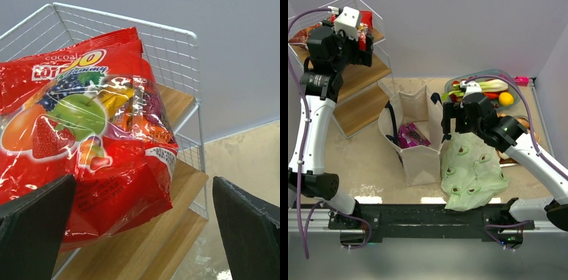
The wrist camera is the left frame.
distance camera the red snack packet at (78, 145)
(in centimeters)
Its depth is about 14.9 centimeters.
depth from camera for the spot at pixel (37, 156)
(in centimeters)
I'd estimate 14.8 centimeters.
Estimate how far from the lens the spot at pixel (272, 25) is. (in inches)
The spot at pixel (272, 25) sits about 16.9 inches away.
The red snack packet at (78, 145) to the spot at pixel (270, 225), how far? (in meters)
Around 0.112 meters, point to point.
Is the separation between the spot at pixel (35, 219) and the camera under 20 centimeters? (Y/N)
Y
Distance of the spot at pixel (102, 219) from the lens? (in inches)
About 5.5 inches.
